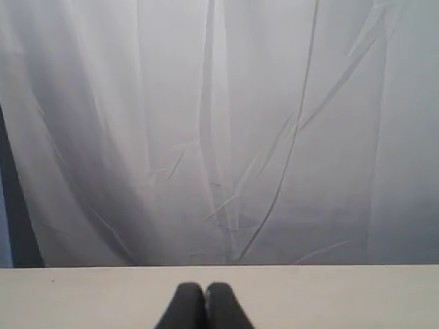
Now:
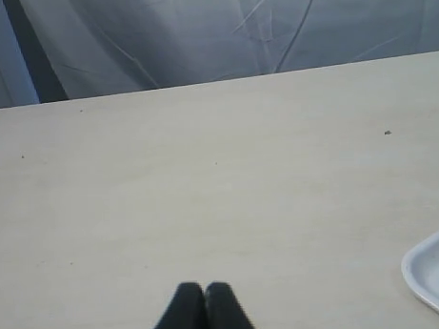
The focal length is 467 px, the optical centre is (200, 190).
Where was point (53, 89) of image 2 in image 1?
[29, 249]
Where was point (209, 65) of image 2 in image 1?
[180, 244]
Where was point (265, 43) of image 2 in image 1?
[232, 232]
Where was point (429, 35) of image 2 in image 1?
[376, 245]
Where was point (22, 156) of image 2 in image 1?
out of view
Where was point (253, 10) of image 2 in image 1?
[224, 204]
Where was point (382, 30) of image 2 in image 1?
[334, 234]
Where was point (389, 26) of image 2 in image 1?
[341, 232]
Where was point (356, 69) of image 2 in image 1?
[310, 272]
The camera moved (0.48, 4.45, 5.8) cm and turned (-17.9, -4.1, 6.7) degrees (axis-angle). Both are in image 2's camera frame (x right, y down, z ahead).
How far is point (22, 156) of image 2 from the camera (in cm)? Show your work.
Match in image 1: out of view, so can't triangulate
Estimated depth ≈ 56.0 cm
